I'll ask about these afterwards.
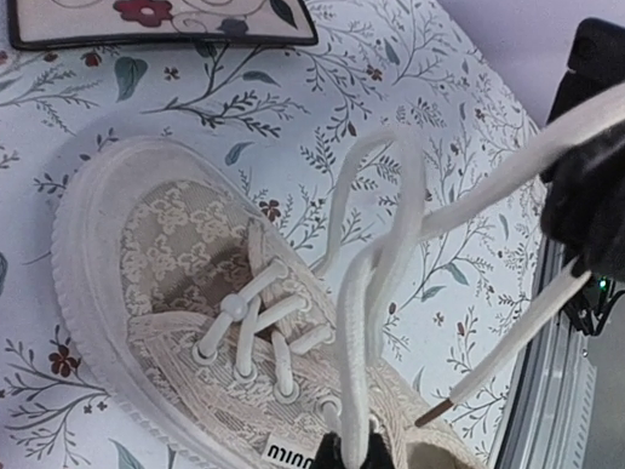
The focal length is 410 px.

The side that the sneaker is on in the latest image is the left.
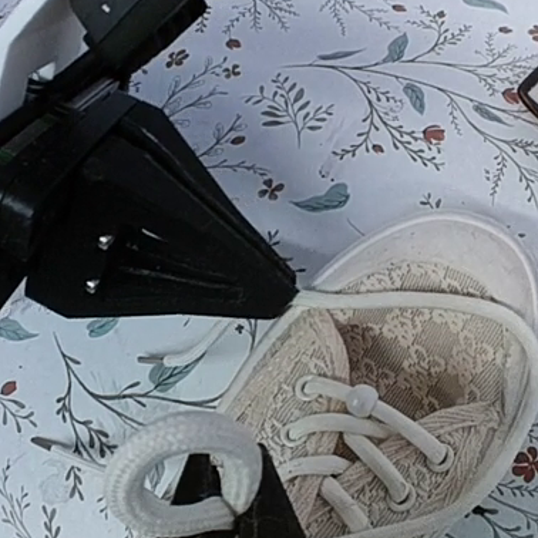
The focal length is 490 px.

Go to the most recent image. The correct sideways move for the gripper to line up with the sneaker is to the right.
